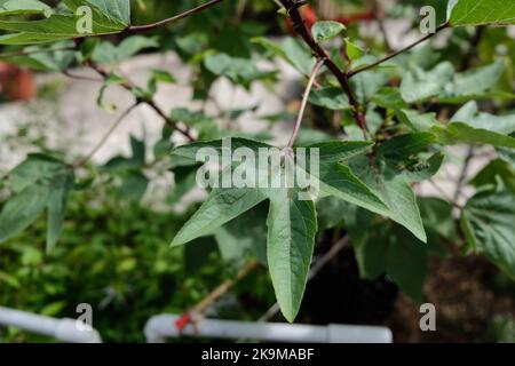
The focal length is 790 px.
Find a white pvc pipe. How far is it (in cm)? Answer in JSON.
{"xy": [266, 331], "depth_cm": 72.8}
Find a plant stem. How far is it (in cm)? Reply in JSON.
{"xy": [145, 101], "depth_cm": 69.3}
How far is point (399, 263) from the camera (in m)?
0.74
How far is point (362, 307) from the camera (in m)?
0.95
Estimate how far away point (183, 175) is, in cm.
74.7
